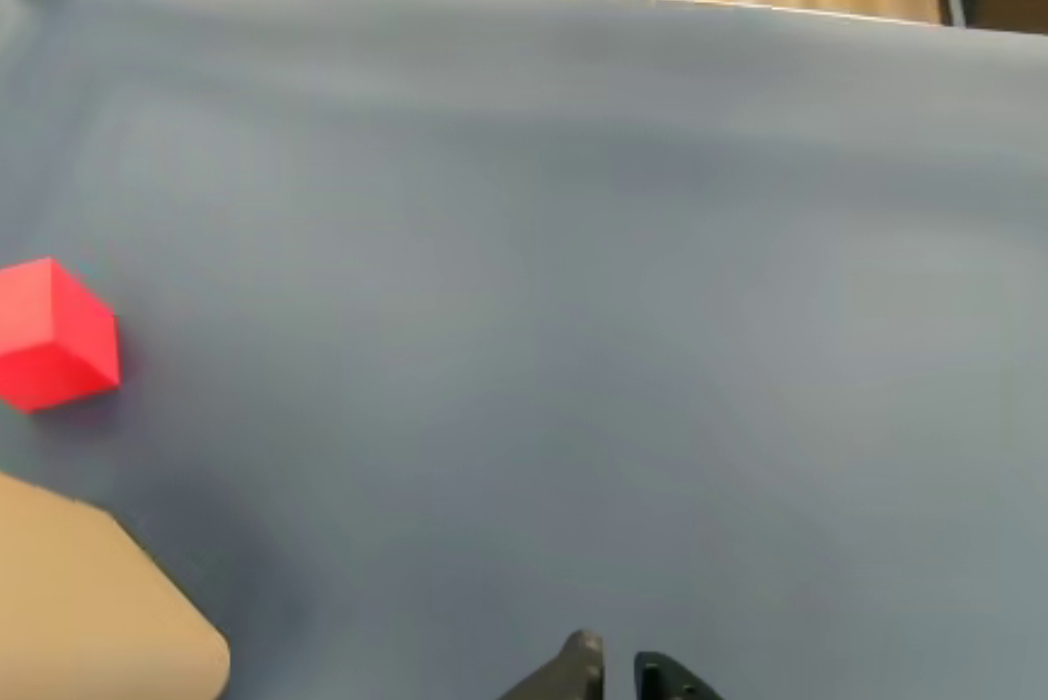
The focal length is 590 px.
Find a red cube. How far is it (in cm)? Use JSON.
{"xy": [32, 337], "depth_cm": 18.9}
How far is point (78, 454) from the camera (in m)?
0.212
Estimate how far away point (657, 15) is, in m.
0.278
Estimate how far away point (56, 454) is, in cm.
21.2
